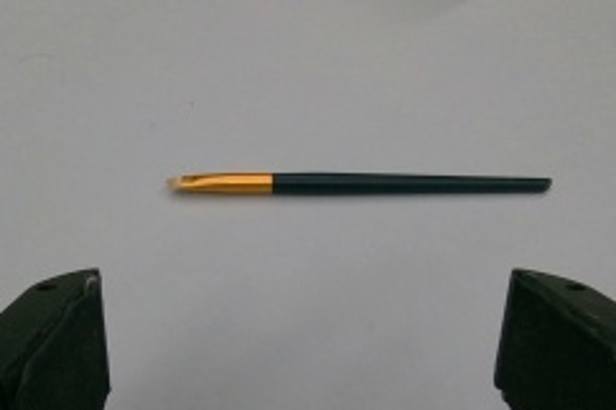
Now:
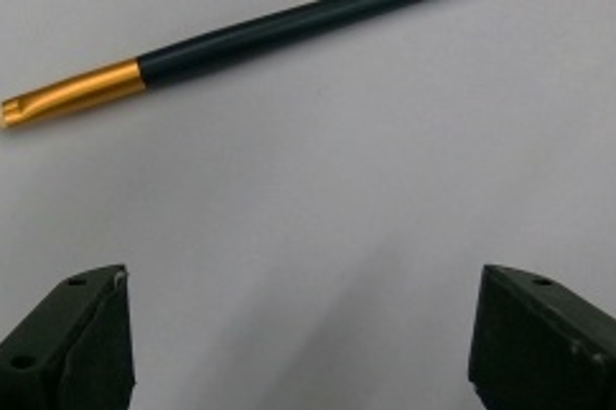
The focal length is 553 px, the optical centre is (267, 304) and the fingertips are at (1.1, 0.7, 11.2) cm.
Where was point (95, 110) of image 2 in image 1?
[235, 196]
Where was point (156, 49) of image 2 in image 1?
[287, 172]
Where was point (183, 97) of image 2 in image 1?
[292, 203]
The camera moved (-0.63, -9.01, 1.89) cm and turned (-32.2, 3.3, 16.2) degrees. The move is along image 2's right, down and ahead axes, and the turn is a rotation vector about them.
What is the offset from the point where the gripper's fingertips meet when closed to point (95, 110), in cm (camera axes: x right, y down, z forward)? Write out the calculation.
In image 1: (235, 196)
Lens distortion: small
With the camera's turn undone = (235, 196) rotated by (32.2, -3.3, -16.2) degrees = (92, -187)
Disparity in y = -187 − 110 = -297 px
Pixels from centre = -187 − 304 = -491 px
Depth = (focal length × move down − pixels from centre × move ahead) / disparity = (553 × (-9.01) − (-491) × 1.89) / (-297) = (-4982.53 − (-927.99)) / (-297) = -4054.54 / (-297) = 13.7 cm
Right of the camera = (x − centre x) × depth / focal length = (95 − 267) × 13.7 / 553 = -4.3 cm
Down from the camera = (y − centre y) × depth / focal length = (110 − 304) × 13.7 / 553 = -4.8 cm
Offset = (right, down, depth) − fingertips = (-4.3, -4.8, 13.7) − (1.1, 0.7, 11.2) = (-5.4, -5.5, 2.5) cm
Is that point where the fingertips would close? no
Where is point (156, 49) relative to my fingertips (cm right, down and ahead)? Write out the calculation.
In image 1: (287, 172)
Lens distortion: small
With the camera's turn undone = (287, 172) rotated by (32.2, -3.3, -16.2) degrees = (147, -251)
Disparity in y = -251 − 49 = -300 px
Pixels from centre = -251 − 304 = -555 px
Depth = (focal length × move down − pixels from centre × move ahead) / disparity = (553 × (-9.01) − (-555) × 1.89) / (-300) = (-4982.53 − (-1048.95)) / (-300) = -3933.58 / (-300) = 13.1 cm
Right of the camera = (x − centre x) × depth / focal length = (156 − 267) × 13.1 / 553 = -2.6 cm
Down from the camera = (y − centre y) × depth / focal length = (49 − 304) × 13.1 / 553 = -6.0 cm
Offset = (right, down, depth) − fingertips = (-2.6, -6.0, 13.1) − (1.1, 0.7, 11.2) = (-3.7, -6.7, 1.9) cm
Is that point where the fingertips would close? no
